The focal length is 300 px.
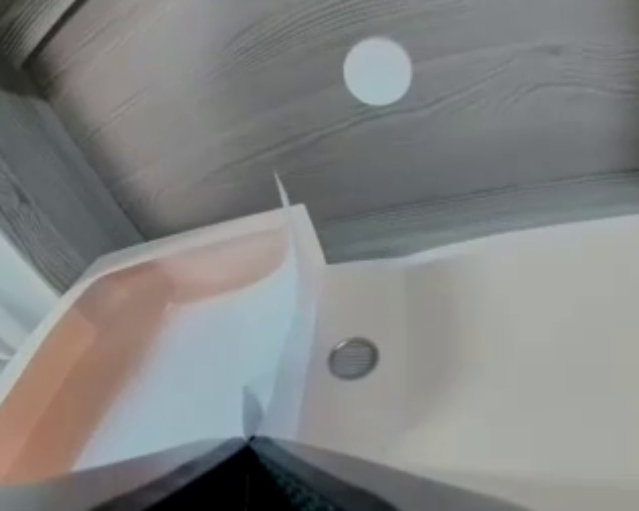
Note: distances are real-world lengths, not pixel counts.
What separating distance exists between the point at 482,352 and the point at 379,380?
5.5cm

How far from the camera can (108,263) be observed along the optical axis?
0.796ft

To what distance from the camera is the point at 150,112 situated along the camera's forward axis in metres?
0.246

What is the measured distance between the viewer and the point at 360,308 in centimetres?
19.4

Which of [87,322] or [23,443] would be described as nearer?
[23,443]

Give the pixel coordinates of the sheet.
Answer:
[201,356]

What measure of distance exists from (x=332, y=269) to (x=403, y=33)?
0.177 m

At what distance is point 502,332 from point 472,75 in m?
0.178

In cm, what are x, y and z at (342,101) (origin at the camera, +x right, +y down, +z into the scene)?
(2.1, -11.9, 23.1)

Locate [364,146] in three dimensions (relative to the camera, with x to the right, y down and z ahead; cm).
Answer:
(3.8, -8.9, 25.1)

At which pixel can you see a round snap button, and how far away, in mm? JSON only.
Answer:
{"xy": [354, 360], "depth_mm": 167}

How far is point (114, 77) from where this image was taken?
22.3cm

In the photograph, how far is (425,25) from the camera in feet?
0.621

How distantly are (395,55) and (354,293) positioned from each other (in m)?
0.172

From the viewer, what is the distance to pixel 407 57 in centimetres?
20.5

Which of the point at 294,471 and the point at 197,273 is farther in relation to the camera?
the point at 197,273

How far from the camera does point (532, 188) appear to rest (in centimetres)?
24.1

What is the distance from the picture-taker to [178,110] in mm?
244

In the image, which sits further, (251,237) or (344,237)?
(344,237)

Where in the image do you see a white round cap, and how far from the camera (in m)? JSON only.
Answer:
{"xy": [379, 73], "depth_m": 0.215}
